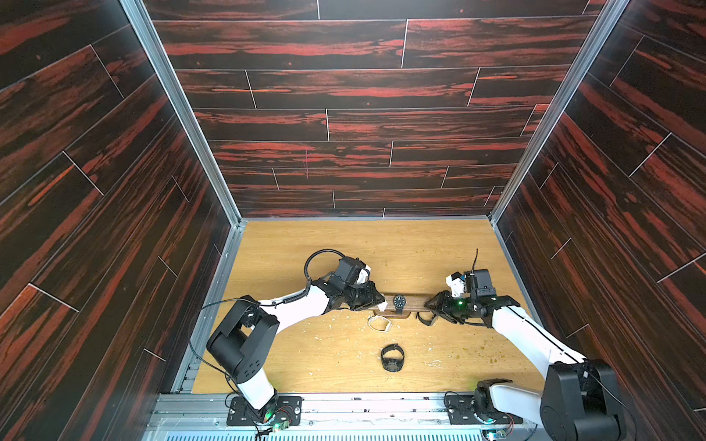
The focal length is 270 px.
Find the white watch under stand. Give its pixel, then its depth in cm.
(388, 327), 88.0 cm
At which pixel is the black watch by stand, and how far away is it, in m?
(418, 315), 0.924 m
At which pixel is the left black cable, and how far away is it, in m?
(316, 251), 0.865 m
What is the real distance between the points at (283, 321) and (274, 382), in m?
0.417
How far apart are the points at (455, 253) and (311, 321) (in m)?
0.630
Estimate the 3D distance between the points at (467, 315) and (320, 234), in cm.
67.0
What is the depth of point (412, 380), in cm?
80.8
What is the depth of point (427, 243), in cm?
113.7
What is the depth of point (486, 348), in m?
0.865
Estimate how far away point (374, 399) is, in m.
0.782
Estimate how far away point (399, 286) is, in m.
1.025
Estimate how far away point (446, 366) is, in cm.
82.9
